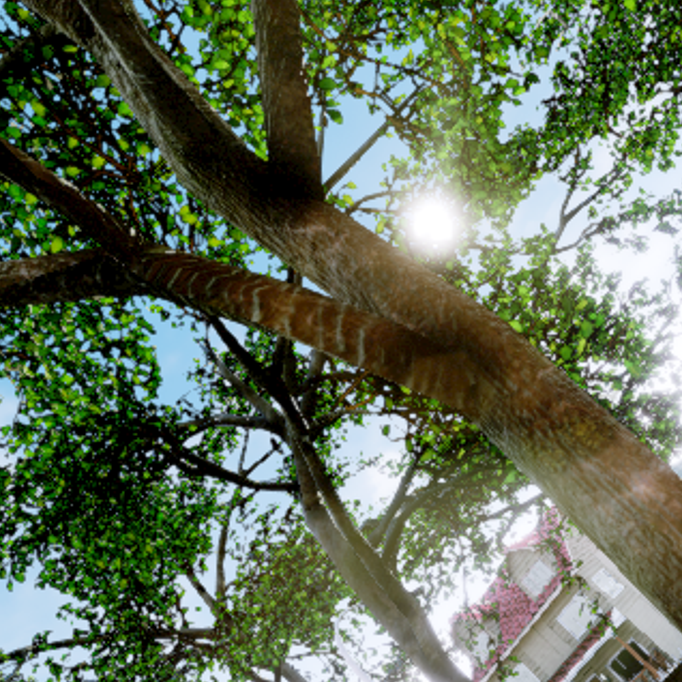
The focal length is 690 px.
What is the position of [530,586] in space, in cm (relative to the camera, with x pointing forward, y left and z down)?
(3055, -905, 1177)

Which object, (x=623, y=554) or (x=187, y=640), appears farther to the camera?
(x=187, y=640)

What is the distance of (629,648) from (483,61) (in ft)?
87.0

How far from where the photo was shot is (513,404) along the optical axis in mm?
2866

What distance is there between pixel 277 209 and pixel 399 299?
2.88 ft

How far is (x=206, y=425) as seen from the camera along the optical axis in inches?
525

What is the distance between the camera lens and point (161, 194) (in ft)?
23.9

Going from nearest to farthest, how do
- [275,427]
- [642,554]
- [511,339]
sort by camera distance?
1. [642,554]
2. [511,339]
3. [275,427]

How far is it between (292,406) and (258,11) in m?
5.18

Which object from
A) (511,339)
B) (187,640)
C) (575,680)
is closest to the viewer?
(511,339)

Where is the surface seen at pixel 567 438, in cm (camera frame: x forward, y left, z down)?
(268, -93, 40)

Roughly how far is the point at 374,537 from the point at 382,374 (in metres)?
8.22

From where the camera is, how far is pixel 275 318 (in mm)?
3271

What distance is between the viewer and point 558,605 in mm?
29585

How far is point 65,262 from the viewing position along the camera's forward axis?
3.65 m

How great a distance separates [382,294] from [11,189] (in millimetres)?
3881

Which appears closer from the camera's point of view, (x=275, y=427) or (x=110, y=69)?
(x=110, y=69)

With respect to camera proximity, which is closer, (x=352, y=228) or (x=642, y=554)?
(x=642, y=554)

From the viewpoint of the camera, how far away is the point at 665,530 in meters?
2.35

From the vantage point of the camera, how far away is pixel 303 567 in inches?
548

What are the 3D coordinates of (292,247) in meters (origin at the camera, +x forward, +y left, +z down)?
(3.73, 0.22, -0.45)

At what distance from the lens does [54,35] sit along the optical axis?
19.7ft

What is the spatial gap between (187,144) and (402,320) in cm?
162
